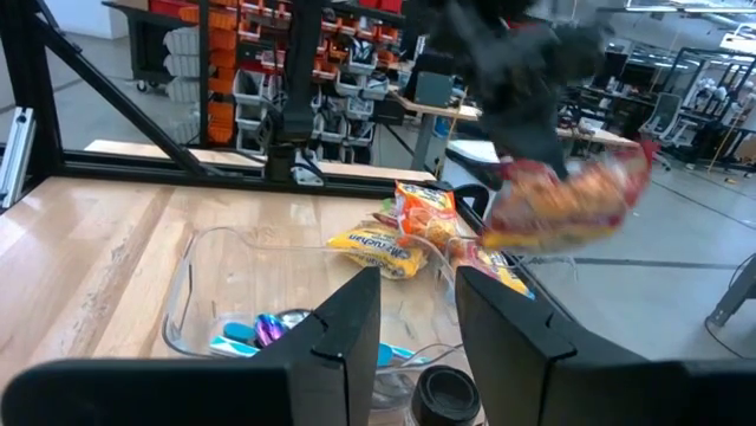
> Is the gripper more to the left than the jar lid is? True or false?
True.
> How far should the end effector advance along its axis to be level with the jar lid?
0.097 m.
> how much up/down does the arm need to go, in the tool frame, to face the jar lid straight on
Down: 0.146 m.
> Do I correct left or right to get aligned with the packet at (369, 240)?
Left.
> Still short of the packet at (369, 240) after the jaws advance 0.3 m straight ahead? True or false?
True.
